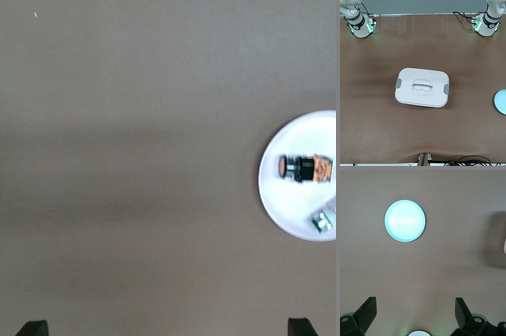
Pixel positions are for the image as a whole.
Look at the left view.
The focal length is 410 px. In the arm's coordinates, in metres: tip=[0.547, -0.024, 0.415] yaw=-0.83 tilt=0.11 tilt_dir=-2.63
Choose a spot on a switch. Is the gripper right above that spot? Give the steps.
Switch: pixel (306, 168)
Going straight down, the gripper lands at: (191, 156)
Error right in the image ~ 0.156 m
Error up in the image ~ -0.014 m
Image right, in the arm's axes = (cos(yaw), sin(yaw)) = (cos(-0.83), sin(-0.83)) = (0.675, -0.738)
Image up, in the arm's axes = (-sin(yaw), cos(yaw)) = (0.738, 0.675)
Move = error right * image right + error up * image up = 0.156 * (0.675, -0.738) + (-0.014) * (0.738, 0.675) = (0.095, -0.125) m
Target = tip + move = (0.547, -0.024) + (0.095, -0.125) = (0.642, -0.149) m
Distance to move = sqrt(0.095**2 + (-0.125)**2) = 0.157 m
Lined up (within 0.02 m)? 0.157 >= 0.02, so no
